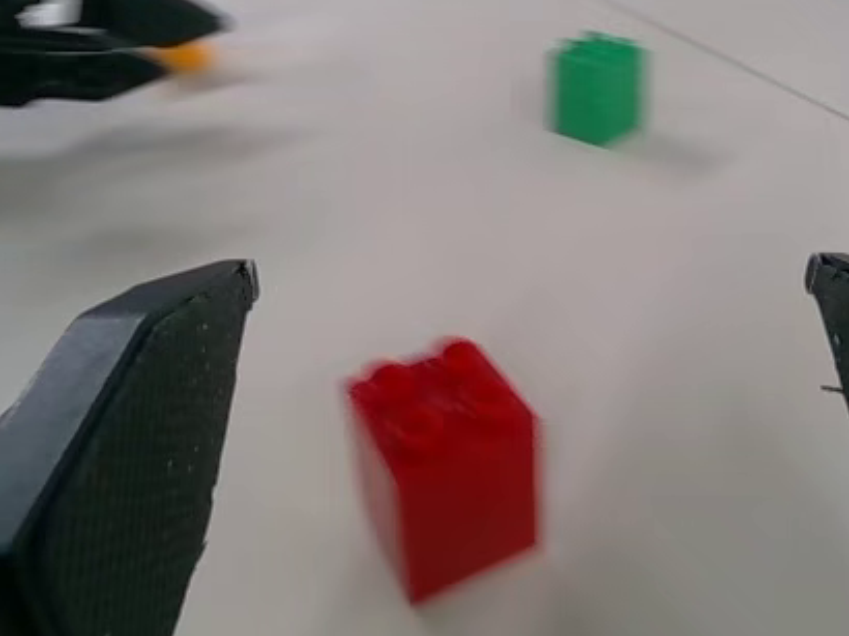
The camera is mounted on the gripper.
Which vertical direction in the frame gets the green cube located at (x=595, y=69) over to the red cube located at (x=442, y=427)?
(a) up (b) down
(b) down
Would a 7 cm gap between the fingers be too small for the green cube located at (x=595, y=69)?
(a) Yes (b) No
(b) No
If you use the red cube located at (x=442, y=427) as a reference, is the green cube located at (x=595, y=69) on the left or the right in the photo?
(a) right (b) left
(a) right
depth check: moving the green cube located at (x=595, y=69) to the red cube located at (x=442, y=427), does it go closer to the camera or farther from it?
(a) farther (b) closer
(b) closer
